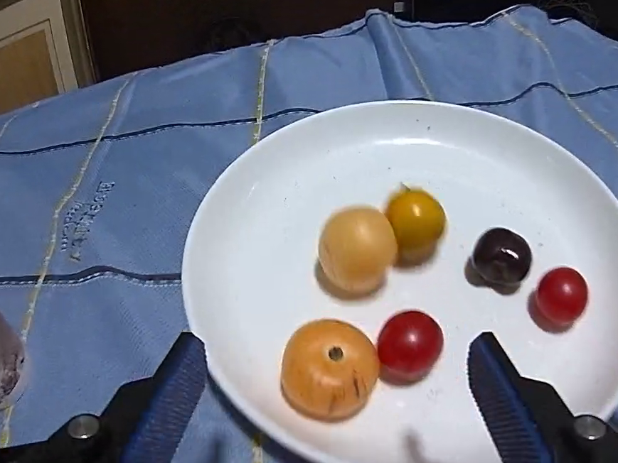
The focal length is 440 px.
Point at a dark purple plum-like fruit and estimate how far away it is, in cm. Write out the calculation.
Pixel: (501, 255)
Edge pixels: (486, 282), (518, 234)
Size in pixels = √((518 − 486)² + (282 − 234)²) = 58 px
True size ≈ 3.0 cm
Distance from the camera = focal length × true size ÷ size in pixels = 440 × 3.0 ÷ 58 = 22.8 cm
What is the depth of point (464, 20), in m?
1.069
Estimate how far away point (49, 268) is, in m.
0.258
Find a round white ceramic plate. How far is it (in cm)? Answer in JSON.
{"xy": [555, 158], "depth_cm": 26.8}
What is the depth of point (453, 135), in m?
0.303
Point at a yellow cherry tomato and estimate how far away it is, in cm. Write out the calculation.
Pixel: (416, 221)
Edge pixels: (408, 187), (427, 258)
Size in pixels = √((427 − 408)² + (258 − 187)²) = 73 px
True size ≈ 4.0 cm
Distance from the camera = focal length × true size ÷ size in pixels = 440 × 4.0 ÷ 73 = 24.1 cm
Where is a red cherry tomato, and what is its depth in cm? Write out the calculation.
Pixel: (409, 345)
Edge pixels: (377, 354), (443, 338)
Size in pixels = √((443 − 377)² + (354 − 338)²) = 68 px
True size ≈ 3.0 cm
Distance from the camera = focal length × true size ÷ size in pixels = 440 × 3.0 ÷ 68 = 19.4 cm
